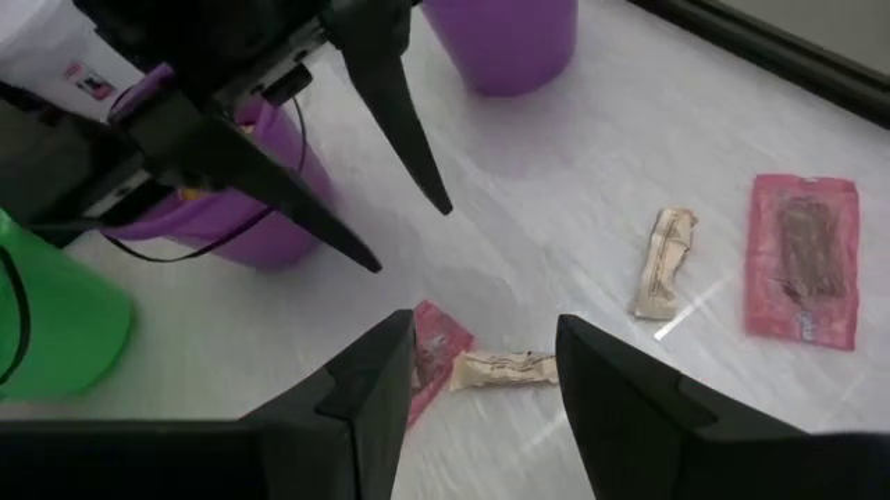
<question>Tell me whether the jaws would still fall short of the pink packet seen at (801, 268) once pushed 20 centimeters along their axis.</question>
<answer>no</answer>
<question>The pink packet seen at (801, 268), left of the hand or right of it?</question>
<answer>right</answer>
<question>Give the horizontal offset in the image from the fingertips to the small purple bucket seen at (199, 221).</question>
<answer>left 17.1 centimeters</answer>
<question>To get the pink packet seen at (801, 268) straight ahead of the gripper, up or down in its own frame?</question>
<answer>down</answer>
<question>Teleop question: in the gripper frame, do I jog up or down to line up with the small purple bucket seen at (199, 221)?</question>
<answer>down</answer>
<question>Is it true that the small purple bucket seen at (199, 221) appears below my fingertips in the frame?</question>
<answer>no</answer>
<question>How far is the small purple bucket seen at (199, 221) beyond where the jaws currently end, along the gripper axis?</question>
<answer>18.2 centimeters</answer>
